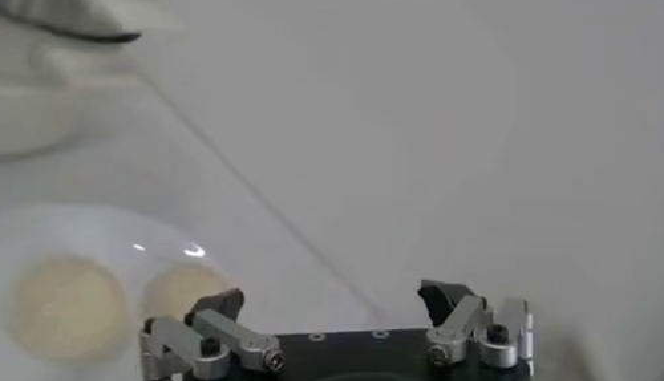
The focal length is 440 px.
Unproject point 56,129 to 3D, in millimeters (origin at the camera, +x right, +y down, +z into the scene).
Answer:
(-277, -61, 423)

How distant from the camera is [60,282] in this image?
33.7cm

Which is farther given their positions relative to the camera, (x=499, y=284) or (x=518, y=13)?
(x=499, y=284)

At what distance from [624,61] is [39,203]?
0.633 meters

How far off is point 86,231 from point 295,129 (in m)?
0.338

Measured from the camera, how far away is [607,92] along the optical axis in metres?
0.538

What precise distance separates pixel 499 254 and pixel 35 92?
22.81 inches

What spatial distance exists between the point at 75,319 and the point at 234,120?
15.84 inches

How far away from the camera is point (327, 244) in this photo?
684 millimetres

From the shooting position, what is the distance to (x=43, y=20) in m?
0.306

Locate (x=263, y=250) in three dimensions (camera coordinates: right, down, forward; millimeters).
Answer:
(-95, 83, 602)

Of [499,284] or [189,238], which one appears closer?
[189,238]

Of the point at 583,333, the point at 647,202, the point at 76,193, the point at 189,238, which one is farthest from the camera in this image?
the point at 583,333

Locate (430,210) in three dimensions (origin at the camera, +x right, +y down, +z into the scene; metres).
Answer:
(0.139, 0.028, 0.630)

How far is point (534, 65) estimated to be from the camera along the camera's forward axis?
55.0cm

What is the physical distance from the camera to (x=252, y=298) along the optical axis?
0.513 m

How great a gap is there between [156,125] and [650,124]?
2.087ft

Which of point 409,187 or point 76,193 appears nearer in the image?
point 76,193

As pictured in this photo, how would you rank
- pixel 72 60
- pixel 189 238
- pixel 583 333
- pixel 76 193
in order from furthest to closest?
pixel 583 333 > pixel 189 238 > pixel 76 193 > pixel 72 60

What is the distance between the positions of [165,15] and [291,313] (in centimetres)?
36.8

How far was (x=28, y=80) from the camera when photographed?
0.338 metres

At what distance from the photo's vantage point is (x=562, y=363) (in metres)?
0.637

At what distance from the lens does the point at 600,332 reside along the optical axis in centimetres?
61.7
